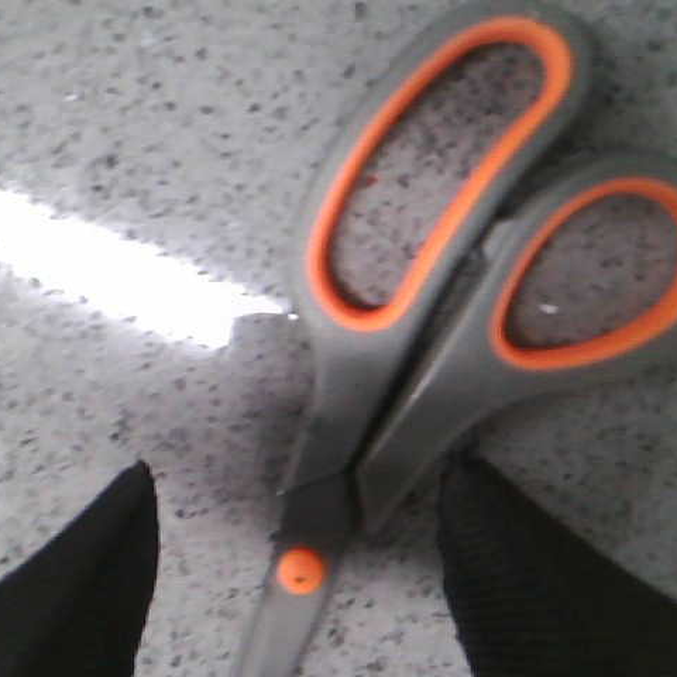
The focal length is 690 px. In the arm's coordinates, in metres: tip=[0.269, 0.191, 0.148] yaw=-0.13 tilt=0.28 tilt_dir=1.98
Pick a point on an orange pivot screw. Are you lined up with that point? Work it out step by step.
Orange pivot screw: pixel (299, 570)
Going straight down, the gripper lands at: (327, 456)
Offset right in the image ≈ -0.006 m
Offset up in the image ≈ -0.024 m
Image right, in the arm's axes = (cos(yaw), sin(yaw)) = (cos(-0.13), sin(-0.13)) = (0.992, -0.130)
Image up, in the arm's axes = (-sin(yaw), cos(yaw)) = (0.130, 0.992)
Move = offset right · image right + offset up · image up = -0.006 · (0.992, -0.130) + (-0.024) · (0.130, 0.992) = (-0.009, -0.023) m
New position = tip + move = (0.269, 0.191) + (-0.009, -0.023) = (0.260, 0.168) m
Distance to move = √((-0.009)² + (-0.023)²) = 0.025 m
Lined up (within 0.02 m)? 0.025 ≥ 0.02, so no
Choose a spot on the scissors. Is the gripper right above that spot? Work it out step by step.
Scissors: pixel (412, 309)
Going straight down, the gripper lands at: (327, 456)
Offset right in the image ≈ 0.018 m
Offset up in the image ≈ 0.031 m
Image right, in the arm's axes = (cos(yaw), sin(yaw)) = (cos(-0.13), sin(-0.13)) = (0.992, -0.130)
Image up, in the arm's axes = (-sin(yaw), cos(yaw)) = (0.130, 0.992)
Move = offset right · image right + offset up · image up = 0.018 · (0.992, -0.130) + 0.031 · (0.130, 0.992) = (0.022, 0.028) m
New position = tip + move = (0.269, 0.191) + (0.022, 0.028) = (0.291, 0.219) m
Distance to move = √(0.022² + 0.028²) = 0.036 m
Lined up (within 0.02 m)? 0.036 ≥ 0.02, so no
